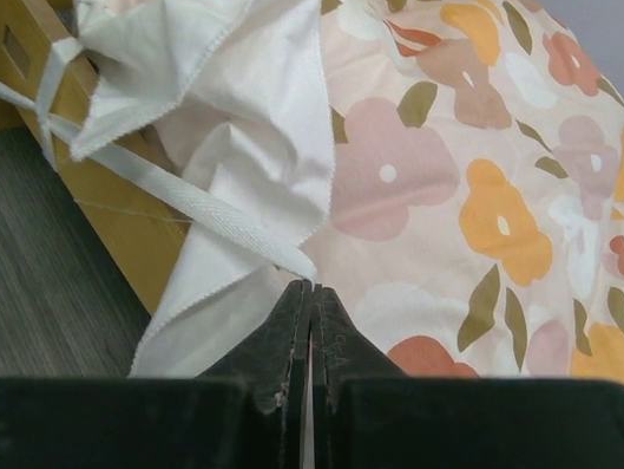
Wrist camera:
Q: Estimate the distance from the camera to the surface at [40, 105]. In centimeters, please.
A: 20.6cm.
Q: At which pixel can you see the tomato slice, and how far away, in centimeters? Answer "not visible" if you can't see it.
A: not visible
Q: Where in the image do you see a wooden rail, and how far from the camera (in centimeters)? Answer "not visible" if you can't see it.
A: [124, 229], 20.2cm
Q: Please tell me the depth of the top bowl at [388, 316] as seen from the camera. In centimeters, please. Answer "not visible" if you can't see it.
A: not visible
